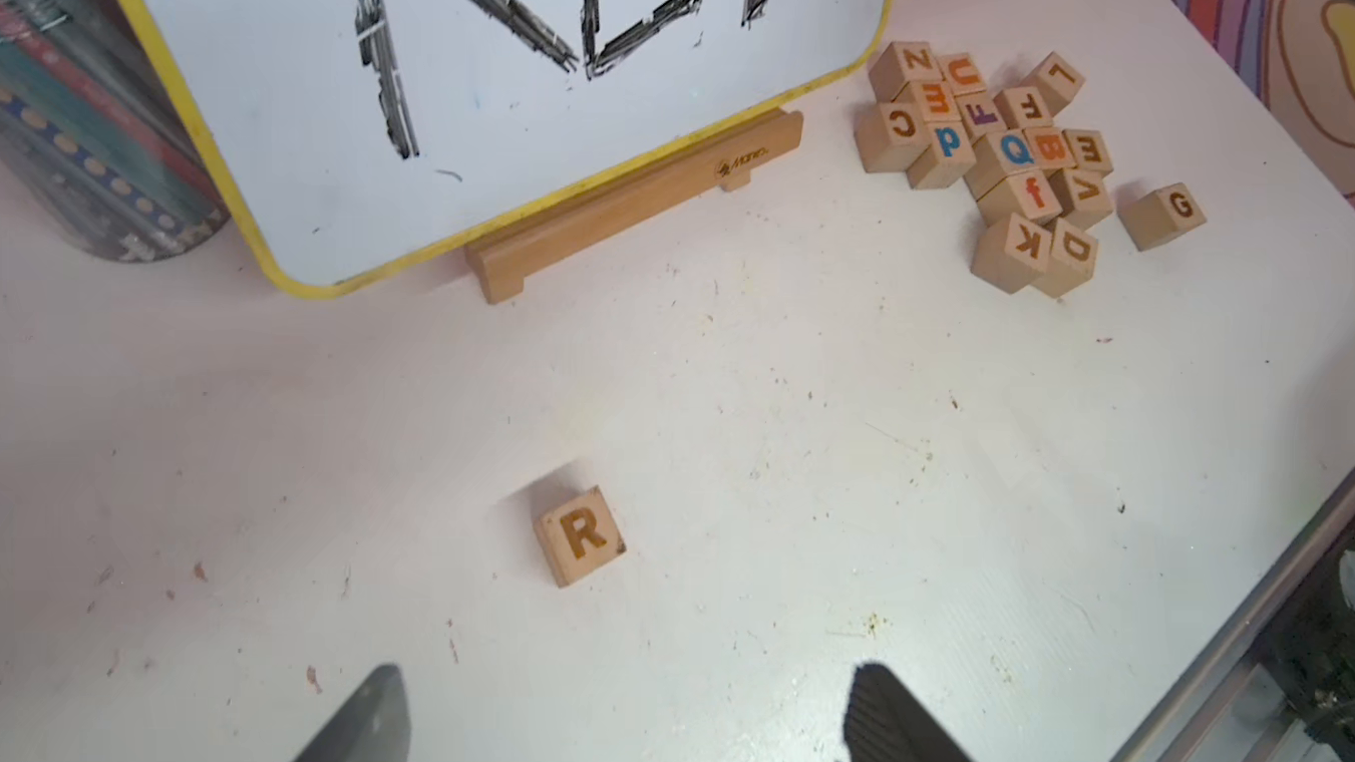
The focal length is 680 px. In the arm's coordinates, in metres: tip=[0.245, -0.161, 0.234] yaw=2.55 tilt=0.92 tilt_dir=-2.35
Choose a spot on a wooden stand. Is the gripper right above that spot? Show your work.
Wooden stand: pixel (721, 162)
Spot straight below the gripper: (510, 669)
Gap right in the picture: about 0.088 m
Gap up in the picture: about 0.217 m
Picture right, in the arm's axes = (cos(yaw), sin(yaw)) = (cos(2.55), sin(2.55)) = (-0.830, 0.558)
Picture up, in the arm's axes = (-sin(yaw), cos(yaw)) = (-0.558, -0.830)
Move = gap right * picture right + gap up * picture up = 0.088 * (-0.830, 0.558) + 0.217 * (-0.558, -0.830) = (-0.194, -0.131) m
New position = tip + move = (0.245, -0.161) + (-0.194, -0.131) = (0.051, -0.292) m
Length of the move = sqrt((-0.194)^2 + (-0.131)^2) = 0.234 m
Lined up (within 0.02 m)? 0.234 >= 0.02, so no
